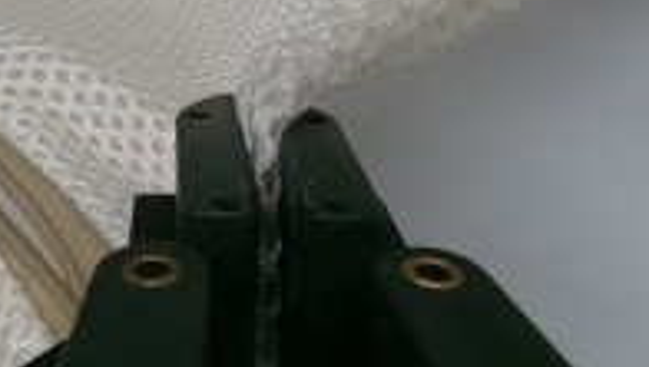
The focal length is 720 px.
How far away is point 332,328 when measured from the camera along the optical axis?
0.080 metres

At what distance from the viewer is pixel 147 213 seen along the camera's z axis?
0.087 meters

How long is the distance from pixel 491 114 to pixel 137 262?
13.6 cm

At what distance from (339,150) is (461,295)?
0.028 metres

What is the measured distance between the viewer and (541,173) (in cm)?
18.2

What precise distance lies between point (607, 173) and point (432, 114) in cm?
4.2

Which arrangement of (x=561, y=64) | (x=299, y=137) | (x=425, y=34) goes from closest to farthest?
(x=299, y=137) → (x=425, y=34) → (x=561, y=64)

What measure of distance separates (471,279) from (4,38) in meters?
0.099

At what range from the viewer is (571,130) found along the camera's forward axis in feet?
0.616

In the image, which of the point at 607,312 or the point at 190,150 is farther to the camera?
the point at 607,312

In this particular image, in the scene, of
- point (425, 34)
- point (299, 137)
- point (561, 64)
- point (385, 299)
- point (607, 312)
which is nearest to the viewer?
point (385, 299)

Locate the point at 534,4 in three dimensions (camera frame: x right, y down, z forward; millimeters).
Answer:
(56, -49, 208)

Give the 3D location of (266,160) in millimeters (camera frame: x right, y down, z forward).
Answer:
(-8, -3, 97)

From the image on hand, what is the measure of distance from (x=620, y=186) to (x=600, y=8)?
55mm

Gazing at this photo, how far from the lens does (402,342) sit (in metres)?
0.067

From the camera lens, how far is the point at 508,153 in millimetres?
185

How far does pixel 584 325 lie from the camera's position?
0.540 feet

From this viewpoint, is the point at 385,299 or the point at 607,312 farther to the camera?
the point at 607,312

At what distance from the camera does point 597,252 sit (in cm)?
17.2

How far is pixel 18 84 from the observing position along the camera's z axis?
0.117 m

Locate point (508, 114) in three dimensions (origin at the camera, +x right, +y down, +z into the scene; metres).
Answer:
(0.045, -0.018, 0.190)
